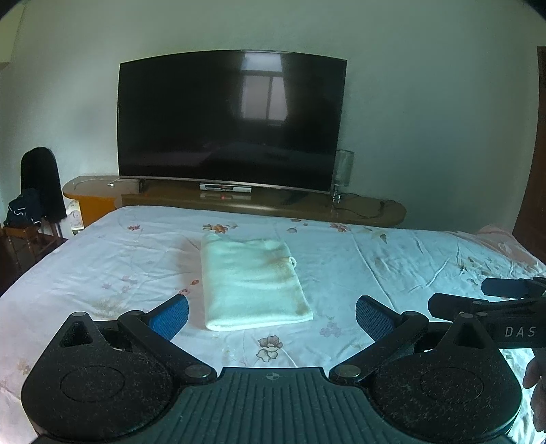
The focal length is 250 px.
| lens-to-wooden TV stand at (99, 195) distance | 117.1 cm |
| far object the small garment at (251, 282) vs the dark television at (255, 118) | the dark television |
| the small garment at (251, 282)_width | 17.7 cm |
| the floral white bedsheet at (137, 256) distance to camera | 53.2 cm |
